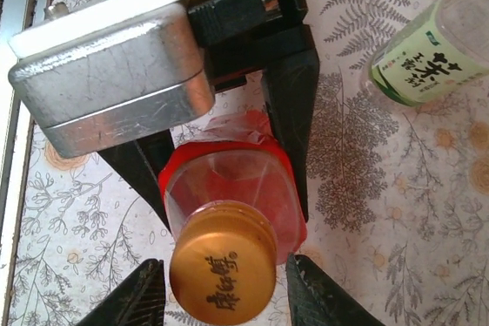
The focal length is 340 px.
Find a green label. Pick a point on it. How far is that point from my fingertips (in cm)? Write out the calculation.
Where the fingertips would meet: pixel (225, 272), depth ~ 9.6 cm
Green label: pixel (419, 66), depth ~ 25.1 cm
Ahead = object depth - fingertip depth = 25.1 - 9.6 = 15.5 cm
Right of the fingertips ~ 14.8 cm
Down from the fingertips ~ -10.1 cm
Straight-line distance = sqrt(ahead**2 + right**2 + down**2) = sqrt(15.5**2 + 14.8**2 + (-10.1)**2) = 23.7 cm
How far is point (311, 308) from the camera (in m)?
0.07
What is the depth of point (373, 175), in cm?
32.4
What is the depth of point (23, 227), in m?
0.29
